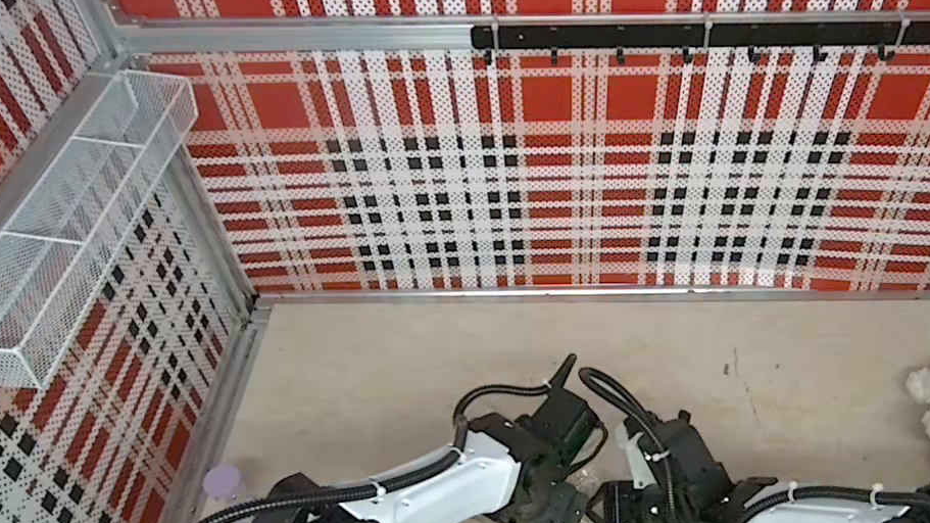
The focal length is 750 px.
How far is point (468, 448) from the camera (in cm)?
63.8
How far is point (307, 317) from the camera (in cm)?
125.5
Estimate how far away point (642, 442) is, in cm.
78.4
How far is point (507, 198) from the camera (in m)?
1.150
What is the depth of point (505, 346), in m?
1.177
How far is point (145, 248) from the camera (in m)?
1.007
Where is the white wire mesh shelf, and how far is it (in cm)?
(87, 195), 81.5 cm
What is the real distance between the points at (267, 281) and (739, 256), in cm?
79.6
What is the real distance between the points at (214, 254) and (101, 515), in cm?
43.3
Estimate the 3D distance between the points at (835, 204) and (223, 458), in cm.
98.4
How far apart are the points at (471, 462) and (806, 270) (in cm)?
83.3
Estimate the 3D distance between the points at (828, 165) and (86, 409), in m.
1.035
